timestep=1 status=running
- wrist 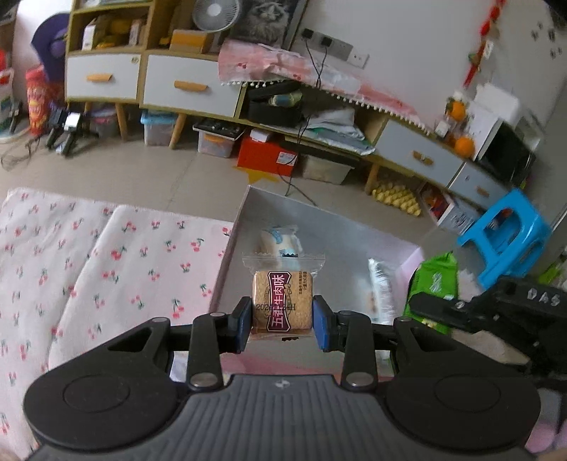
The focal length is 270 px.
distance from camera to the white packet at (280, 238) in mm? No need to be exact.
274 millimeters

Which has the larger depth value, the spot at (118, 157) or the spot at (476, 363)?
the spot at (118, 157)

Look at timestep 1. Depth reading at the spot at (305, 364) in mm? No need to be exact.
198 millimeters

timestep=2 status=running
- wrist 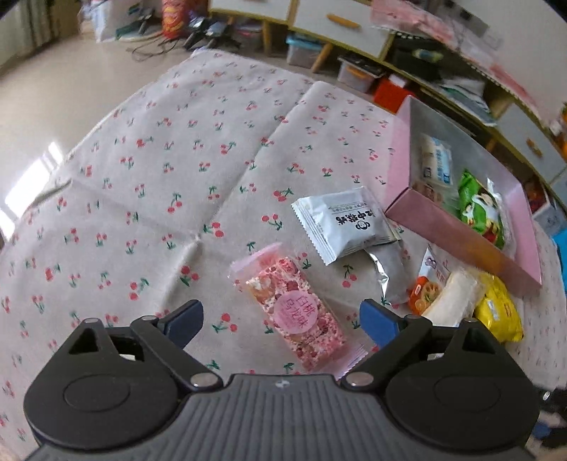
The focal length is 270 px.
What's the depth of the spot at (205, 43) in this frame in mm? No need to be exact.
892 millimeters

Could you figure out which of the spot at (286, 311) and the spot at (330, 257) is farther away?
the spot at (330, 257)

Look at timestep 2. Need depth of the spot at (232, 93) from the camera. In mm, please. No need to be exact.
278 millimeters

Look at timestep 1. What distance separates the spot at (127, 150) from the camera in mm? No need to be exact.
864 millimeters

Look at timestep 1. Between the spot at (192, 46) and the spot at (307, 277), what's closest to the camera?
the spot at (307, 277)

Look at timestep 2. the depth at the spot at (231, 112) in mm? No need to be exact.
259 millimeters

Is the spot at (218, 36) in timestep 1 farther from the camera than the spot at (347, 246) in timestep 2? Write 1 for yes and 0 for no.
1

